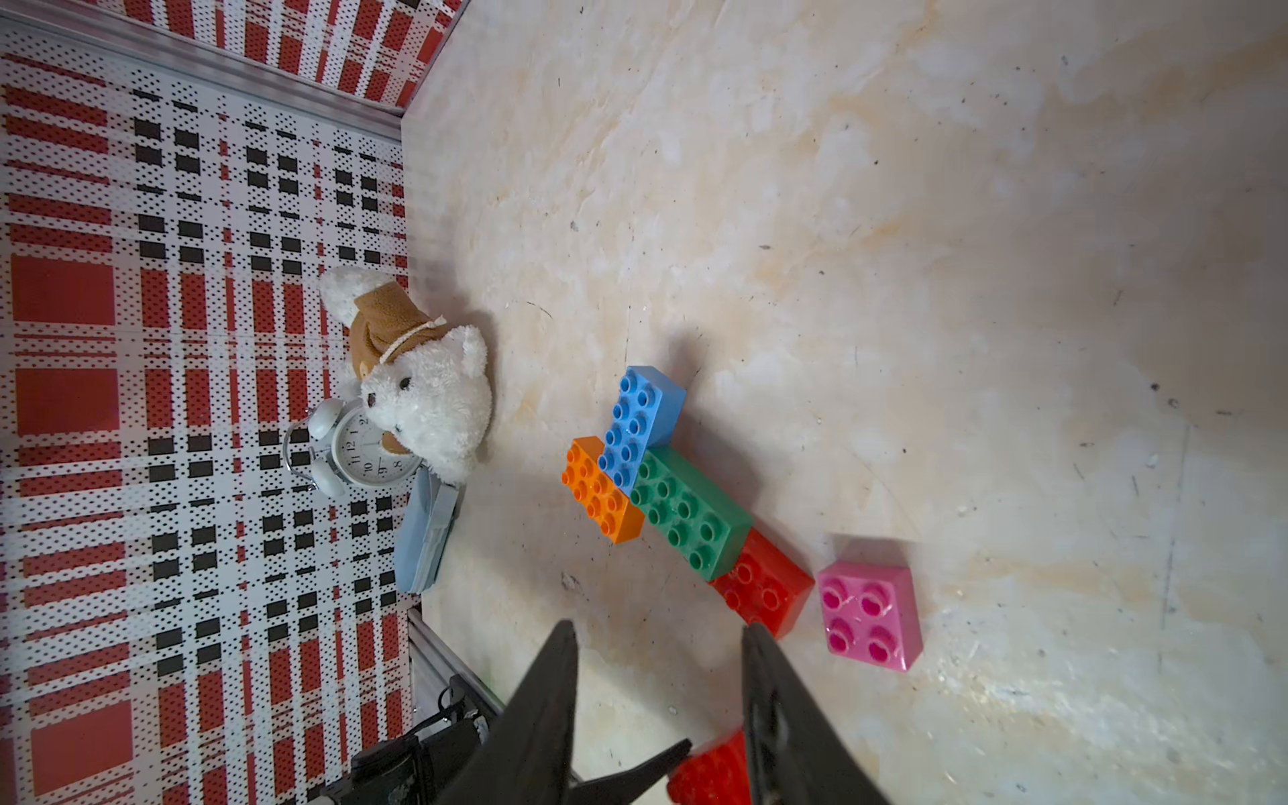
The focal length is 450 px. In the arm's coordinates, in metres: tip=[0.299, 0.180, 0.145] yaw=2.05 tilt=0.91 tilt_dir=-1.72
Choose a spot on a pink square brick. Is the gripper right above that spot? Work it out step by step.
Pink square brick: at (865, 594)
Spot straight below the gripper: (890, 531)
Offset right in the picture ≈ -0.002 m
Offset up in the picture ≈ -0.019 m
Picture right, in the arm's axes = (cos(yaw), sin(yaw)) = (cos(2.05), sin(2.05)) = (-0.461, 0.887)
Picture up, in the arm's axes = (-sin(yaw), cos(yaw)) = (-0.887, -0.461)
Move = offset right * picture right + offset up * picture up = -0.002 * (-0.461, 0.887) + (-0.019) * (-0.887, -0.461) = (0.018, 0.007) m
Target = tip + move = (0.299, 0.180) + (0.018, 0.007) = (0.317, 0.187) m
Length of the move = sqrt(0.018^2 + 0.007^2) = 0.019 m
Lined up (within 0.02 m)? 0.019 < 0.02, so yes
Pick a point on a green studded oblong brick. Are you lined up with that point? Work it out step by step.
Green studded oblong brick: at (704, 524)
Spot straight below the gripper: (890, 531)
Offset right in the picture ≈ -0.069 m
Offset up in the picture ≈ -0.003 m
Picture right, in the arm's axes = (cos(yaw), sin(yaw)) = (cos(2.05), sin(2.05)) = (-0.461, 0.887)
Picture up, in the arm's axes = (-sin(yaw), cos(yaw)) = (-0.887, -0.461)
Move = offset right * picture right + offset up * picture up = -0.069 * (-0.461, 0.887) + (-0.003) * (-0.887, -0.461) = (0.034, -0.060) m
Target = tip + move = (0.299, 0.180) + (0.034, -0.060) = (0.333, 0.120) m
Length of the move = sqrt(0.034^2 + (-0.060)^2) = 0.069 m
Lined up (within 0.02 m)? 0.069 >= 0.02, so no
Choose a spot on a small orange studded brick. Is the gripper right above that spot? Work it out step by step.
Small orange studded brick: at (610, 510)
Spot straight below the gripper: (890, 531)
Offset right in the picture ≈ -0.143 m
Offset up in the picture ≈ -0.009 m (measured in the arm's xy plane; from this camera angle, the point appears above the landing spot)
Picture right, in the arm's axes = (cos(yaw), sin(yaw)) = (cos(2.05), sin(2.05)) = (-0.461, 0.887)
Picture up, in the arm's axes = (-sin(yaw), cos(yaw)) = (-0.887, -0.461)
Move = offset right * picture right + offset up * picture up = -0.143 * (-0.461, 0.887) + (-0.009) * (-0.887, -0.461) = (0.074, -0.123) m
Target = tip + move = (0.299, 0.180) + (0.074, -0.123) = (0.373, 0.057) m
Length of the move = sqrt(0.074^2 + (-0.123)^2) = 0.144 m
Lined up (within 0.02 m)? 0.144 >= 0.02, so no
